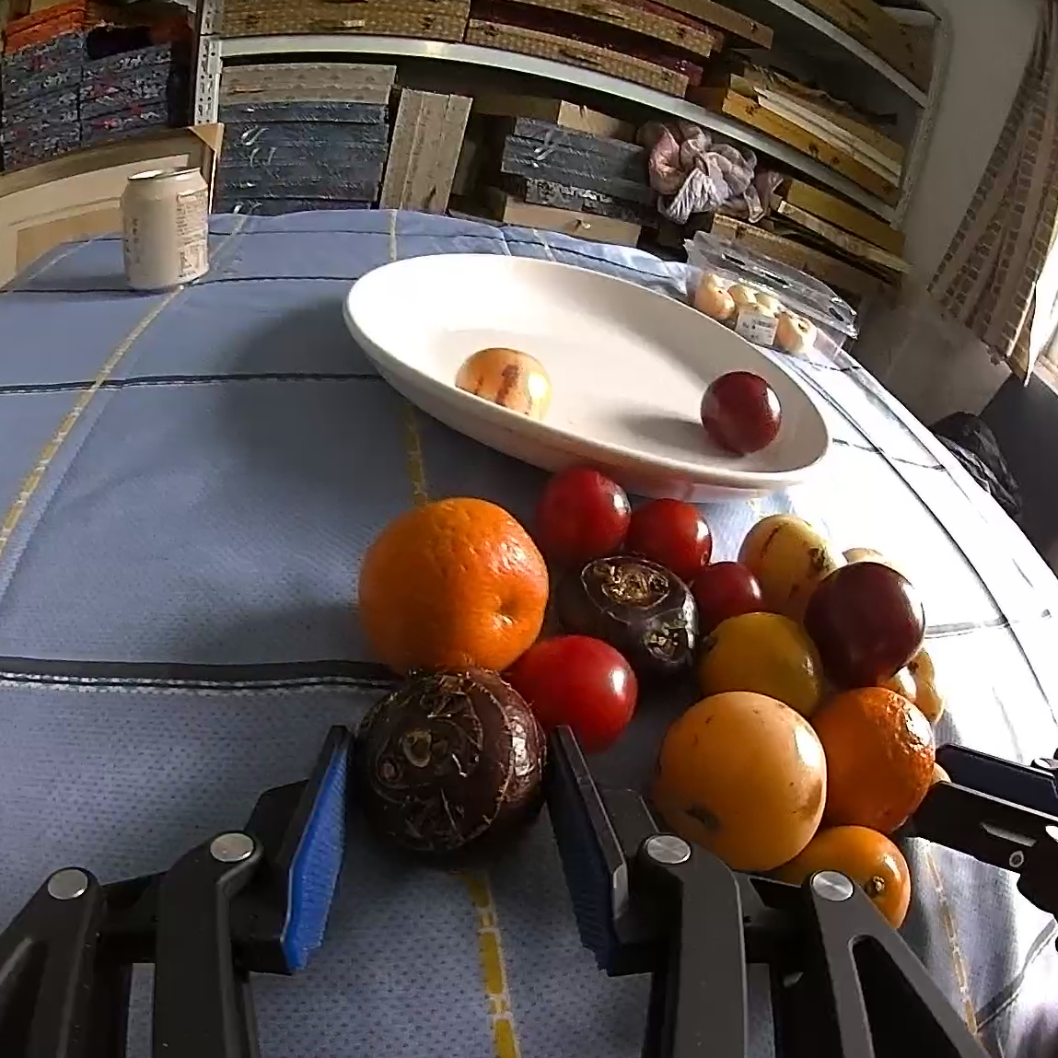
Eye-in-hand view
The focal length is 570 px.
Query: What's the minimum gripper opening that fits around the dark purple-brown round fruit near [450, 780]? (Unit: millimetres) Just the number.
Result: 37
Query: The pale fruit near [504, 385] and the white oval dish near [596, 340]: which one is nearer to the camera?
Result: pale fruit
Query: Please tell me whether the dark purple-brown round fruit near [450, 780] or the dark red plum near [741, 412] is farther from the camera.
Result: dark red plum
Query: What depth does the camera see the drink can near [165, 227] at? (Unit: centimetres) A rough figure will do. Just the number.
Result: 29
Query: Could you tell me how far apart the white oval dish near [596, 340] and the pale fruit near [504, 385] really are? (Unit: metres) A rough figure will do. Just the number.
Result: 0.17
